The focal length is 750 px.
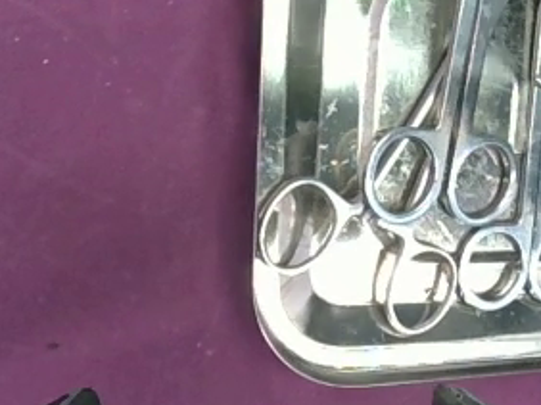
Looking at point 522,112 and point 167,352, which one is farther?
point 522,112

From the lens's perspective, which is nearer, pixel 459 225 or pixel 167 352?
pixel 167 352

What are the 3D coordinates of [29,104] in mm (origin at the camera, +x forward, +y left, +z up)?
(195, 61, 24)

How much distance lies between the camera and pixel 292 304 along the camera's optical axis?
221 millimetres

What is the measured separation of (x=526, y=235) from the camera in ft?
0.796

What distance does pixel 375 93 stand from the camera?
222 mm

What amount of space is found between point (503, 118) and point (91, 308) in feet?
0.452

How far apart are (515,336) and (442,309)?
0.109 feet

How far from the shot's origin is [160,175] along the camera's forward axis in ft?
0.677

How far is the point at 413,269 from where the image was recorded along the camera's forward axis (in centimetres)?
23.2

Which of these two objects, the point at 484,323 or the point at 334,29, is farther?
the point at 484,323

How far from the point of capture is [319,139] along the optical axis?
218mm

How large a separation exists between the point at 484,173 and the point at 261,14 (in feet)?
0.281

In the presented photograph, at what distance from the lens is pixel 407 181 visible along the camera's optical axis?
0.747 feet

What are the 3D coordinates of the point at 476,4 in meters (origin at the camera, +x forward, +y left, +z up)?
(0.225, -0.061, 0.058)

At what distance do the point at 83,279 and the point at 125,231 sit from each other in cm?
1.7

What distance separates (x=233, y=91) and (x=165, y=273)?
2.12 inches

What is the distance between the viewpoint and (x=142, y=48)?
201 millimetres

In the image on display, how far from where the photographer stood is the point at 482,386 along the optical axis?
246mm

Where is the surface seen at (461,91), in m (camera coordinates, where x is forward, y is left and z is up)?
(0.229, -0.058, 0.034)

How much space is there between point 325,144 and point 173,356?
75mm
